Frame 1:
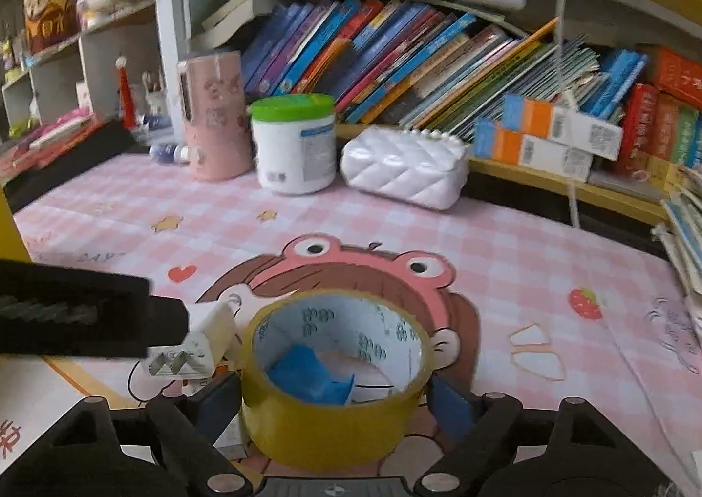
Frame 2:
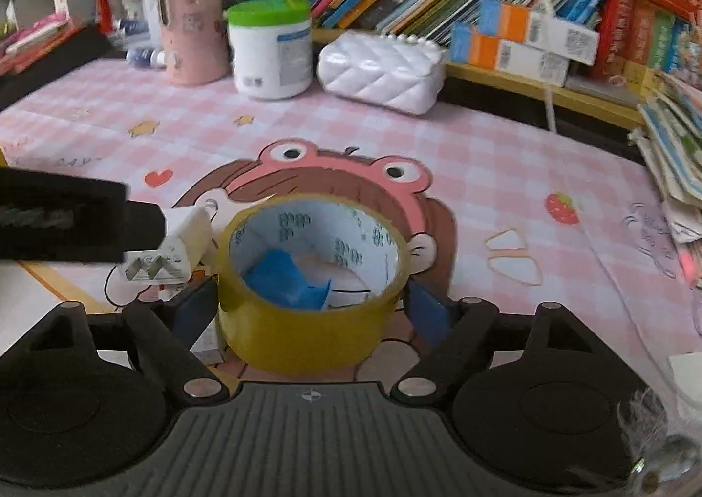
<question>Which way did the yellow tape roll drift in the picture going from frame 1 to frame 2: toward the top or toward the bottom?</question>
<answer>Toward the top.</answer>
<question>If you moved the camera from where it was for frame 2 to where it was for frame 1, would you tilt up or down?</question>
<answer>Up.</answer>
